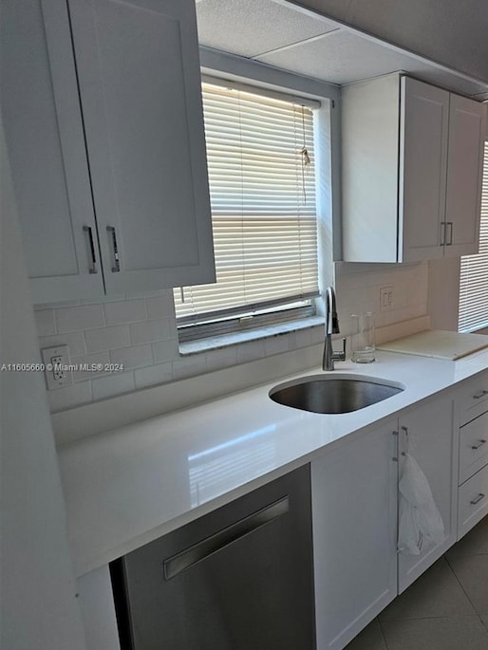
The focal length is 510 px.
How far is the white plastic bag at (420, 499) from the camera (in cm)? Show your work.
Edge pixels: (409, 452), (409, 555)
True size ≈ 39.9 cm
Apparent size = 555 − 452 = 103 px
Distance from the camera = focal length × true size ÷ apparent size = 510 × 39.9 ÷ 103 = 197.6 cm
